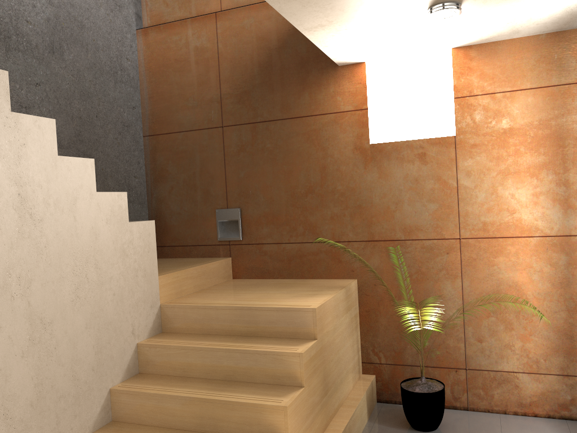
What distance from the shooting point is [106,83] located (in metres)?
3.99

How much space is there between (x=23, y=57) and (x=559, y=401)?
13.7 ft

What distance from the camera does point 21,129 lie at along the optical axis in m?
2.29

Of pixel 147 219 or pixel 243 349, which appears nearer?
pixel 243 349

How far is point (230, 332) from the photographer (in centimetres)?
303

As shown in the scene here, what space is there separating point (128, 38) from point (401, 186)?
8.61 ft

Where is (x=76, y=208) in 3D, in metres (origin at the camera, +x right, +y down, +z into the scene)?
(-1.09, -0.04, 2.58)

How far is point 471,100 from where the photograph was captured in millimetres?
3407

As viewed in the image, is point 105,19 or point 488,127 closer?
point 488,127

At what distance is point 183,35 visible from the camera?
4198mm

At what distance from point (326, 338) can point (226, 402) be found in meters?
0.76

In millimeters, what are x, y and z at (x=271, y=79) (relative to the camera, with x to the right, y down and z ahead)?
(-135, -1075, 3931)

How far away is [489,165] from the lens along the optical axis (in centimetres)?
338

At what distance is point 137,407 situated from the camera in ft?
8.81

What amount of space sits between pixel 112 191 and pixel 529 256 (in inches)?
123

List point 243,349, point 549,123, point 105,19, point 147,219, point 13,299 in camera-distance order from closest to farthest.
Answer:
point 13,299
point 243,349
point 549,123
point 105,19
point 147,219

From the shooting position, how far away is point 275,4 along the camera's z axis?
2.52 m

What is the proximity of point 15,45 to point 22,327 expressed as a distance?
1950 millimetres

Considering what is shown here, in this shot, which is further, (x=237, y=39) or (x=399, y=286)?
(x=237, y=39)

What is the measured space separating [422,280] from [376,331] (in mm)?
522

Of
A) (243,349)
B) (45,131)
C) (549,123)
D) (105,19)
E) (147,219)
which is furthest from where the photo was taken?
(147,219)

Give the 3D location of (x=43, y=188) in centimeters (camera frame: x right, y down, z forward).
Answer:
(-117, -14, 239)

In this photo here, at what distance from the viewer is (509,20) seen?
2.95 meters
